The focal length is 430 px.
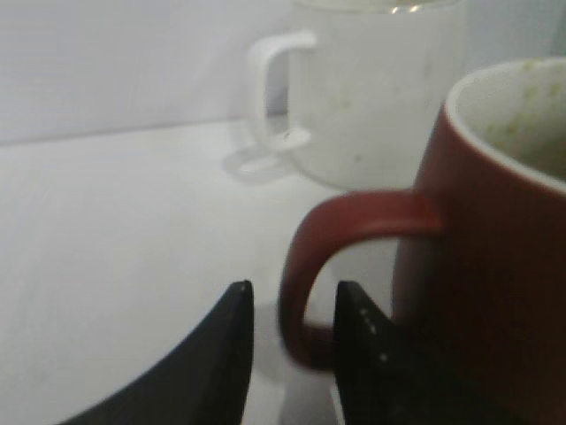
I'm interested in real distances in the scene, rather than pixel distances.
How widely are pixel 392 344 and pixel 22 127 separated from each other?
0.908 feet

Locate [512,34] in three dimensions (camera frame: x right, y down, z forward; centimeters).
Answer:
(16.0, -11.3, 30.6)

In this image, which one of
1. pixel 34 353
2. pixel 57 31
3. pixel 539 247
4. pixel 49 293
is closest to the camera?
pixel 539 247

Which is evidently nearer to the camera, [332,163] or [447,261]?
[447,261]

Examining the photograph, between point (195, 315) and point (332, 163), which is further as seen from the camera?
point (332, 163)

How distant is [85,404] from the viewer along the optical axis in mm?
128

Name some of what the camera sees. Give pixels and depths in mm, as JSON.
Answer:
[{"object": "red cup", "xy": [478, 266], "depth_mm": 87}]

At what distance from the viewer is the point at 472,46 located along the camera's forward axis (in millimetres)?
305

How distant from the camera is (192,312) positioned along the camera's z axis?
15.4 cm

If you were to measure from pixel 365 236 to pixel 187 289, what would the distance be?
0.303ft

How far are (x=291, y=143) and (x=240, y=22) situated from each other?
0.103 m

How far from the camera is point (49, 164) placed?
25.5 centimetres

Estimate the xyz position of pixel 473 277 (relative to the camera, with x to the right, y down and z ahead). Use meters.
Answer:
(0.039, 0.016, 0.089)

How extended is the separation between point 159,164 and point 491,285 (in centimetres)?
20.0

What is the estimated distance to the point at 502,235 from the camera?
0.266ft

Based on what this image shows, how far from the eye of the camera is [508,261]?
0.081 m

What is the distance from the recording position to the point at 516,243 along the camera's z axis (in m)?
0.079

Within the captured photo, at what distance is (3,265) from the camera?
18.1 centimetres
